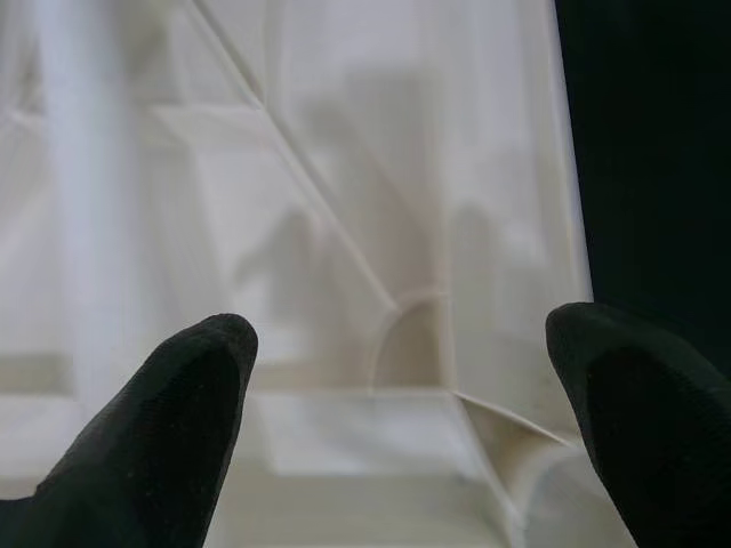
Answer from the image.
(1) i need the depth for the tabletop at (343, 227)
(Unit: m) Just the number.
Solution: 0.214
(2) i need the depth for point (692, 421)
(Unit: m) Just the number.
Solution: 0.063
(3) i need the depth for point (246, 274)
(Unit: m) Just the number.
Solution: 0.223
